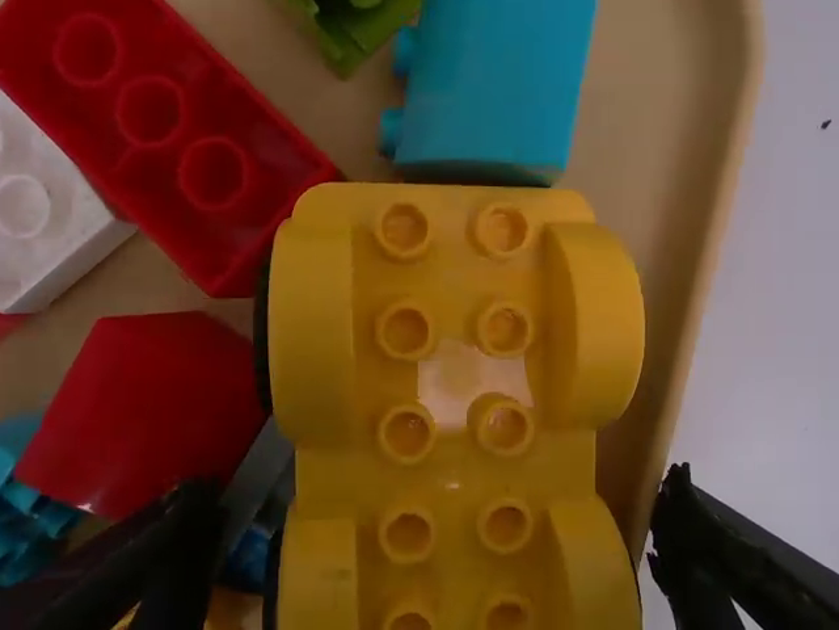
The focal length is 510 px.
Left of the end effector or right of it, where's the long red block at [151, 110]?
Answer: Left!
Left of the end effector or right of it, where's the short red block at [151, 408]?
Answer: Left!
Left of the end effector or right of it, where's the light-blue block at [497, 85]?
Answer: Right!
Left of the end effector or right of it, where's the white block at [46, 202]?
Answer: Left!
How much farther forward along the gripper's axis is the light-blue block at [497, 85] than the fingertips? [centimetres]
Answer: 1.8 centimetres from the fingertips.
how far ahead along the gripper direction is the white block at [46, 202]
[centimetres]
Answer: Something like 3.0 centimetres.
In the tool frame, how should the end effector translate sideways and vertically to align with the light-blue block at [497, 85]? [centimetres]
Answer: Go 1.0 centimetres right and 7.0 centimetres up.
